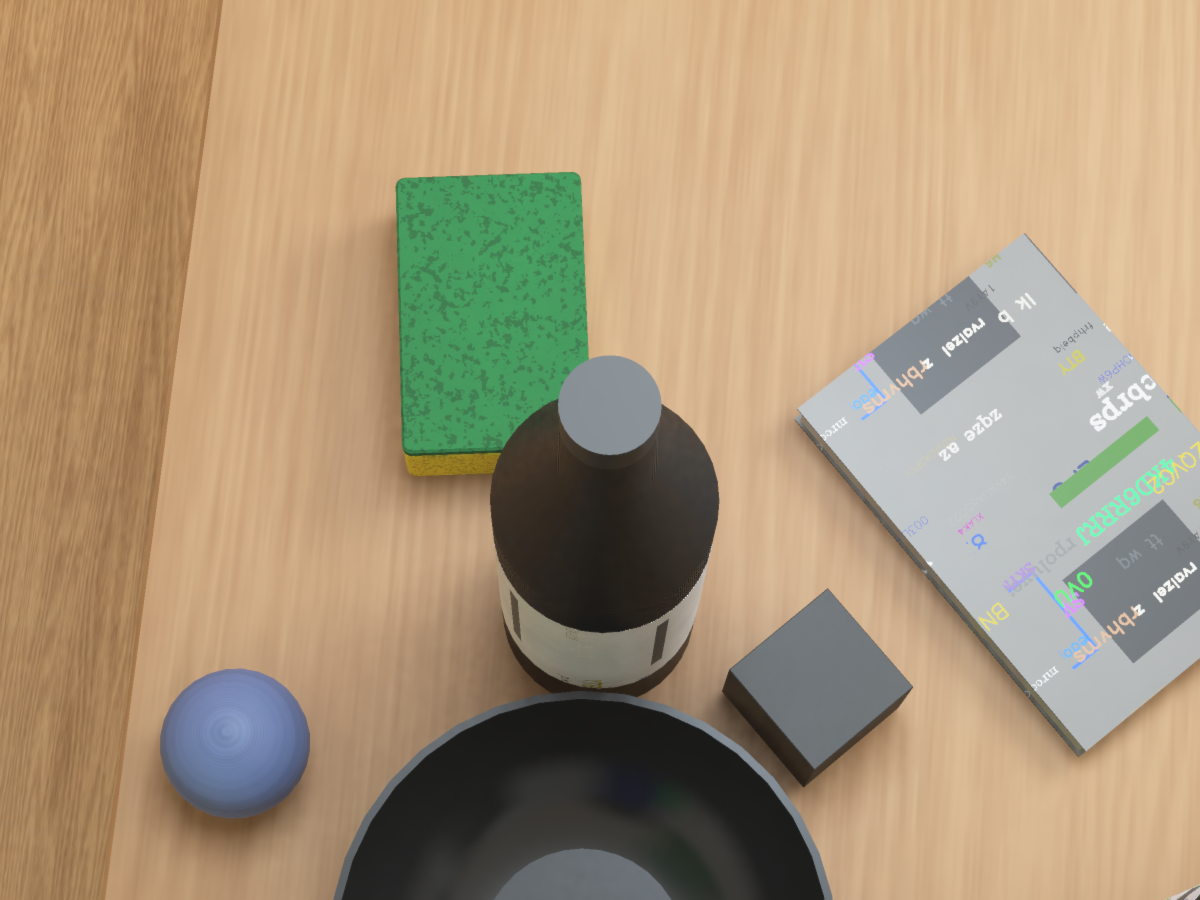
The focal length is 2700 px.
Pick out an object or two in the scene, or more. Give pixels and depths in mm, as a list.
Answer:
- block [815,687]: 1017 mm
- sponge [485,310]: 1065 mm

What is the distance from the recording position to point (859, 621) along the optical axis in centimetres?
107.4

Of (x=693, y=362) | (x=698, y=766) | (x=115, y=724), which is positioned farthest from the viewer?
(x=115, y=724)

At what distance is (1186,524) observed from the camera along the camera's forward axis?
1069 mm

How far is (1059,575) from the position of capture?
106.3 centimetres

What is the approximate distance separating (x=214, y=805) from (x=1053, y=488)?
1.149 feet

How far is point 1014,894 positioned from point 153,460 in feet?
2.67

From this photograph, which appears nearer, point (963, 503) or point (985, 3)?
point (963, 503)

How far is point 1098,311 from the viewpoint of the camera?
110.8cm

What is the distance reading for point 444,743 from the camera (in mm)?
1010

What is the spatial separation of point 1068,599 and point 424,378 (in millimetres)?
267

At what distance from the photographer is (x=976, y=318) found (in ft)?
3.58

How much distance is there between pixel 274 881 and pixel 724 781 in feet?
0.59

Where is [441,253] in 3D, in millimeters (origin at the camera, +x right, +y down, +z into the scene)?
(-63, -78, 1071)

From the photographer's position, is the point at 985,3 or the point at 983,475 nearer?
the point at 983,475

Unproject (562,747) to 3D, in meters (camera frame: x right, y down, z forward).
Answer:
(-0.014, 0.114, 1.034)

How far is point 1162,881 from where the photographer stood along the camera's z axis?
1049 mm

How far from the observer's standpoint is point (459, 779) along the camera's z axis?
1.03m
